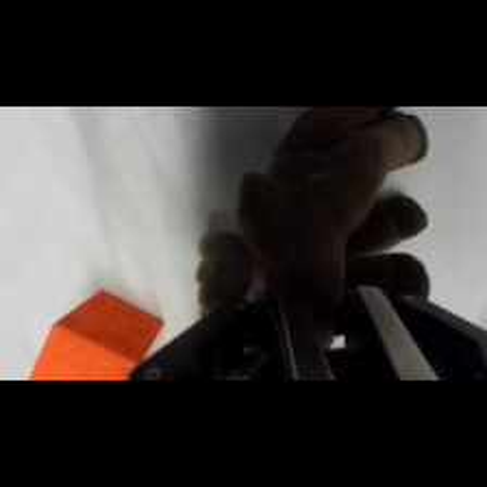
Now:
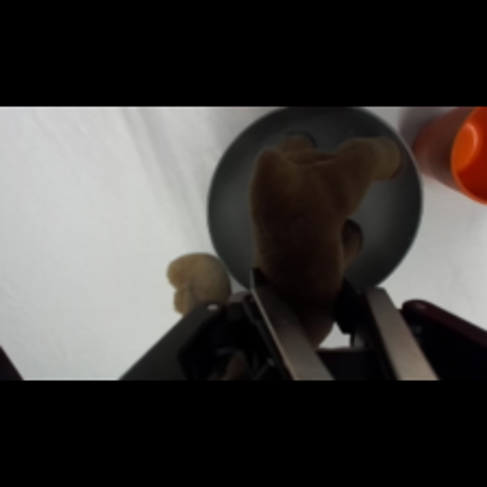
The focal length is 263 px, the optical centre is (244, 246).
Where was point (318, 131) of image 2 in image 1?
out of view
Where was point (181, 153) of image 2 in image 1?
out of view
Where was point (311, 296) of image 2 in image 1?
moved
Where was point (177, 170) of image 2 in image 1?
out of view
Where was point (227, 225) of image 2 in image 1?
out of view
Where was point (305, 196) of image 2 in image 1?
moved
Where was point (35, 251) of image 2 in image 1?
out of view
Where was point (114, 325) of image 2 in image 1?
out of view
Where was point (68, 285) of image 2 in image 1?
out of view
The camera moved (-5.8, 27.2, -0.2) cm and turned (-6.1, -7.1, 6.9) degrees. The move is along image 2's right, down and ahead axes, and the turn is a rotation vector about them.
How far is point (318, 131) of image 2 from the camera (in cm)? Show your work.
Match in image 1: out of view, so can't triangulate
Estimated depth ≈ 21.4 cm
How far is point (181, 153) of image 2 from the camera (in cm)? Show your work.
Match in image 1: out of view, so can't triangulate
Estimated depth ≈ 27.3 cm
